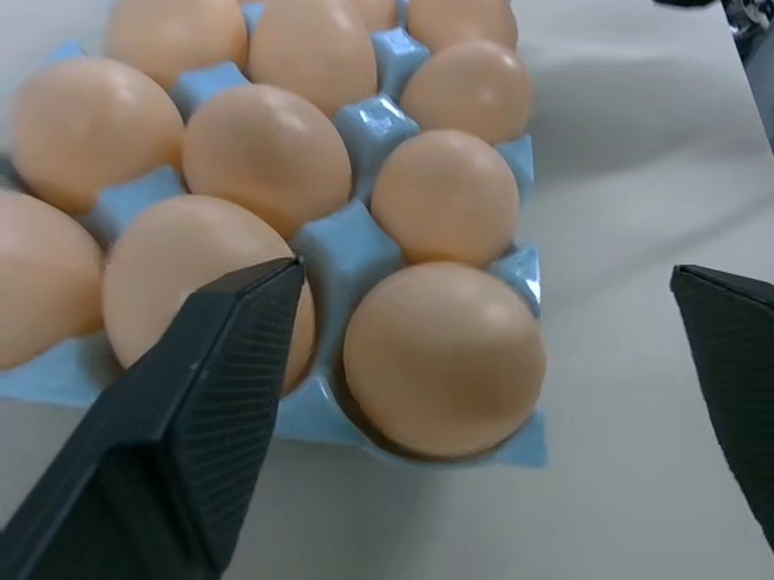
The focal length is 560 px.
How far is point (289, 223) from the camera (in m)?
0.14
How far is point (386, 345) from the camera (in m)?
0.11
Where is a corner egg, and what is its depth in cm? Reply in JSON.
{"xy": [442, 359], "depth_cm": 10.7}
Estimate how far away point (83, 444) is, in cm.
5.5
